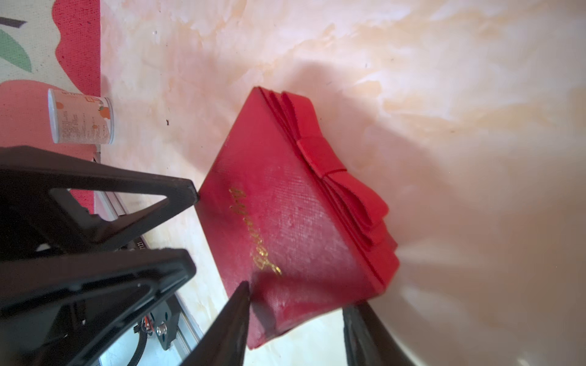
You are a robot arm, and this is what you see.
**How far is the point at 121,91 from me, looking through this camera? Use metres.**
Depth: 0.301 metres.

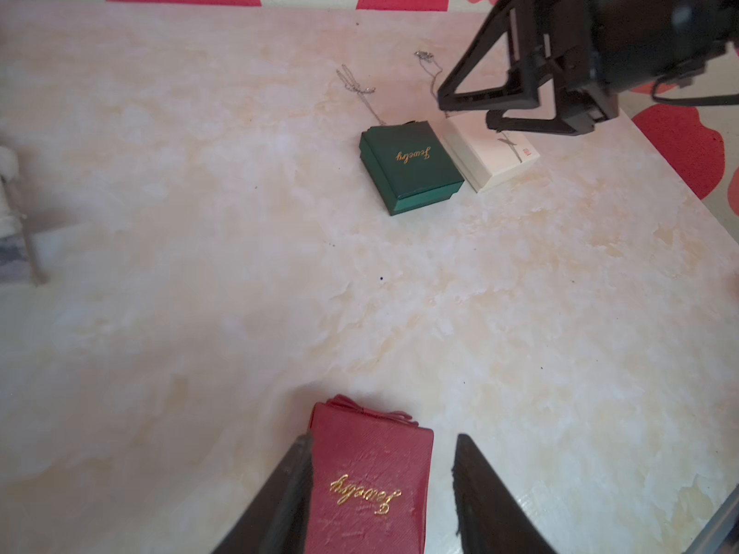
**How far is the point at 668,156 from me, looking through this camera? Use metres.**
Depth: 0.538 metres.

